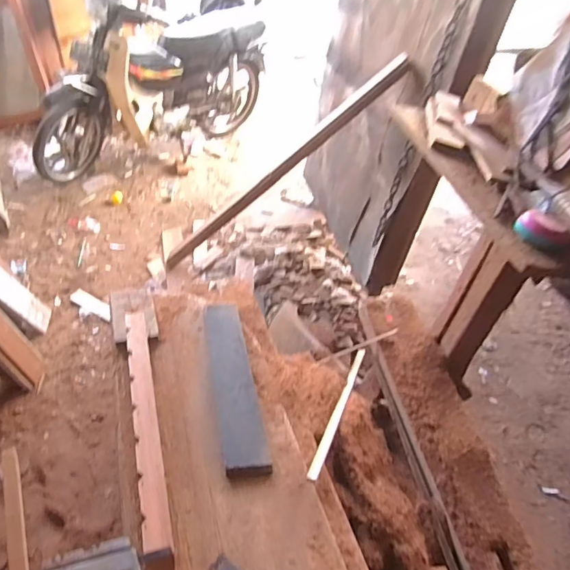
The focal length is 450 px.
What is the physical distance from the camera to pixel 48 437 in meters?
1.52

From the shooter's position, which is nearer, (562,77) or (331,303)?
(562,77)

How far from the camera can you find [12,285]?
1.75m

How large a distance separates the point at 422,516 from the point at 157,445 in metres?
0.63

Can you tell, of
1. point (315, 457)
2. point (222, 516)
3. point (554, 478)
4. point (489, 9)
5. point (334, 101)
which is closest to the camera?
point (222, 516)

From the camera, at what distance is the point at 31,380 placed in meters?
1.64

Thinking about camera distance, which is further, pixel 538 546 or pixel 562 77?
pixel 538 546

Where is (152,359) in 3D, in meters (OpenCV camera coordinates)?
(-0.337, 0.190, 1.070)

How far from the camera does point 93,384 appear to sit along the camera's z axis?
1.71 metres

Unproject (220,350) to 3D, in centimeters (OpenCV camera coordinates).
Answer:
(-16.9, 16.7, 109.2)

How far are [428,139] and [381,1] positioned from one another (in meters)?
1.18

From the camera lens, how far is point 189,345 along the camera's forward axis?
1143 mm

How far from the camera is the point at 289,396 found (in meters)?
1.06

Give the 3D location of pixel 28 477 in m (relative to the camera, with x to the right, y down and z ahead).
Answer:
(-0.871, 0.657, 1.334)

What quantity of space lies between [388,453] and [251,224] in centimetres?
200.7

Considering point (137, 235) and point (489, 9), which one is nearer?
point (489, 9)

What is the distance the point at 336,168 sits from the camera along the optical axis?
97.08 inches

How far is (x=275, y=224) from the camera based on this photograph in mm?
2900

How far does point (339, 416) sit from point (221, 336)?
0.34 meters

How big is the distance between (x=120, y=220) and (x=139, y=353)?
194.7 cm

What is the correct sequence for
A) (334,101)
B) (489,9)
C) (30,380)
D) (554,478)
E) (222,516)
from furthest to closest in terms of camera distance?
1. (334,101)
2. (554,478)
3. (30,380)
4. (489,9)
5. (222,516)

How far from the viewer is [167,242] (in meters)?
2.59

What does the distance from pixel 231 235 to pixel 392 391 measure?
64.71 inches
